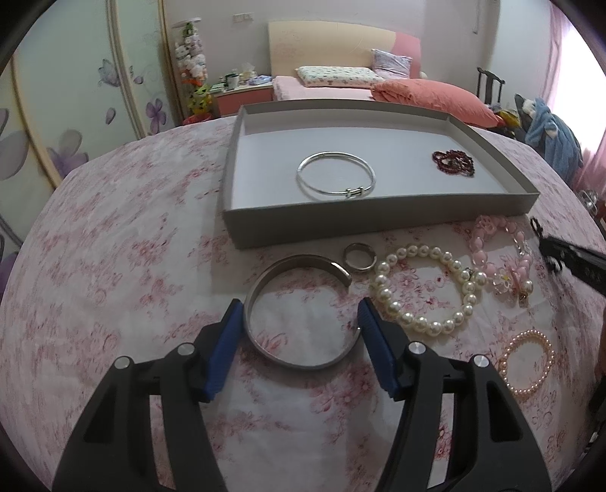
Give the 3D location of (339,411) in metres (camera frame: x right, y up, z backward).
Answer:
(0.018, -0.080, -0.091)

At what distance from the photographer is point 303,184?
193 mm

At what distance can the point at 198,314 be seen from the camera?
0.403 ft

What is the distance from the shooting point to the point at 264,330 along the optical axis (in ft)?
0.389

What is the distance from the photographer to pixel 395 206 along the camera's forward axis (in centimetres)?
13.9

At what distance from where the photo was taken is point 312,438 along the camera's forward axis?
0.270 ft

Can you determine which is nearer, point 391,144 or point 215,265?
point 215,265

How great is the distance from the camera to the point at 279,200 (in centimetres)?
17.9

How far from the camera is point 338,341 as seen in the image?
114mm

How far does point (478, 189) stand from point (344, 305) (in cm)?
21.4

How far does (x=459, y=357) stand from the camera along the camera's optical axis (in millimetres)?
102

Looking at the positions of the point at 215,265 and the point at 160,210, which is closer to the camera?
the point at 215,265

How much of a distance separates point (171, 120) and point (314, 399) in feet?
7.124

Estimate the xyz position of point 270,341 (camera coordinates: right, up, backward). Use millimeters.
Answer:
(-16, -50, -115)

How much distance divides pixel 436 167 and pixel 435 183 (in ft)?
0.117

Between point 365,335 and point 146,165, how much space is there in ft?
0.992

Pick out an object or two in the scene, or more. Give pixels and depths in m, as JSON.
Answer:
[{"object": "floral bedspread", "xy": [113, 234], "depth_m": 0.163}, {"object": "grey tray", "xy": [371, 223], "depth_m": 0.150}]

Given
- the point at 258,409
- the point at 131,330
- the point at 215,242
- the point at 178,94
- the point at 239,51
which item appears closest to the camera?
the point at 258,409
